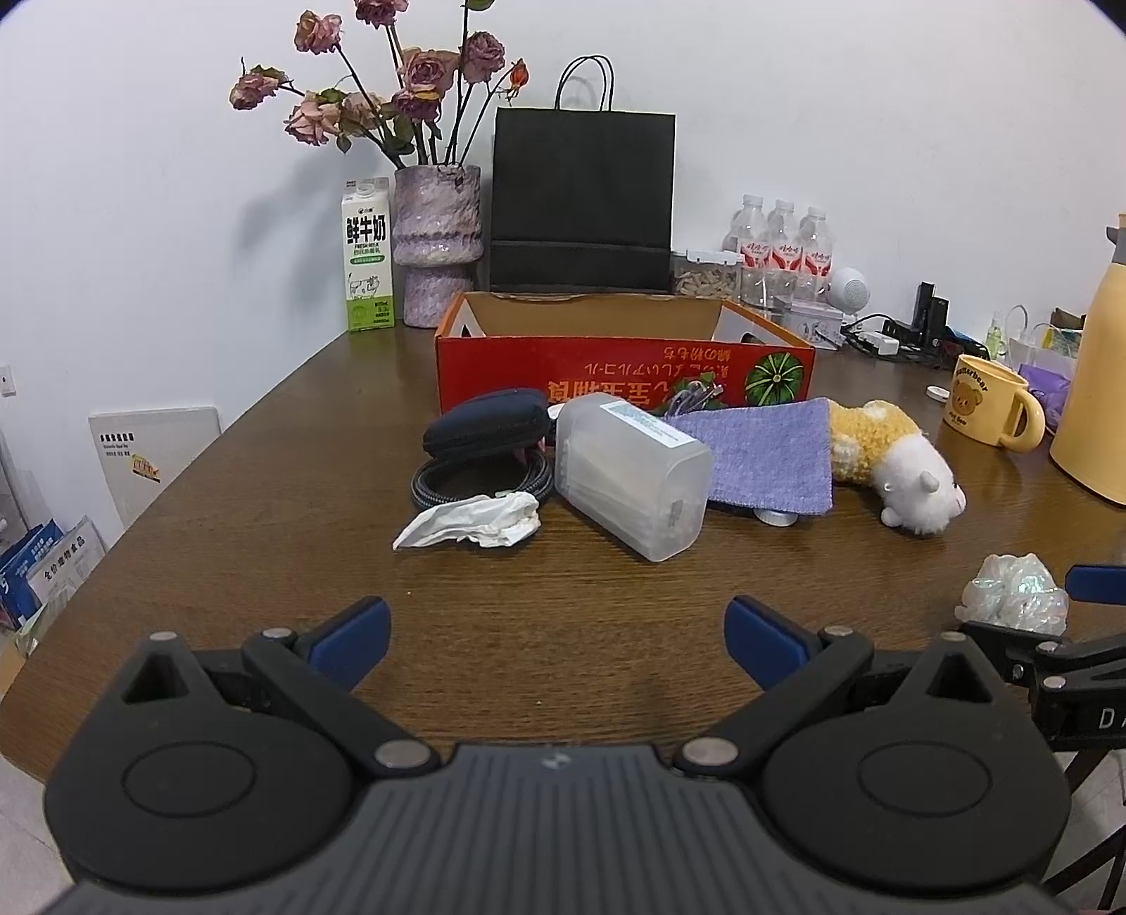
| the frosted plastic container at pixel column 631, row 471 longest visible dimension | 3.7 in |
